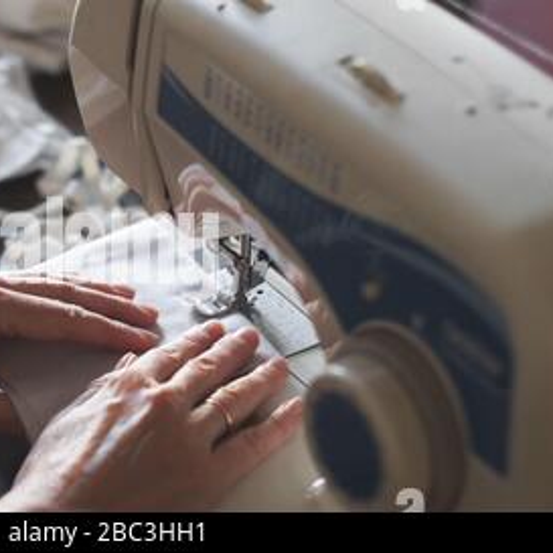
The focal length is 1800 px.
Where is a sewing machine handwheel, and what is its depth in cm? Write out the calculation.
Pixel: (385, 424)
Opposite edges: (357, 333), (426, 507)
Span in the image = √((426 - 357)² + (507 - 333)²) = 187 px
Real span ≈ 5.7 cm
Depth = focal length × real span / span in the image = 1800 × 5.7 / 187 = 54.9 cm
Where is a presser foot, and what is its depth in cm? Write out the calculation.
Pixel: (238, 278)
Opposite edges: (219, 317), (252, 242)
Span in the image = √((252 - 219)² + (317 - 242)²) = 82 px
Real span ≈ 3.1 cm
Depth = focal length × real span / span in the image = 1800 × 3.1 / 82 = 68.0 cm
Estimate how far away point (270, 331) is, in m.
0.675
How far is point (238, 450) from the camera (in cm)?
61.8
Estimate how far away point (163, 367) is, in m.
0.634
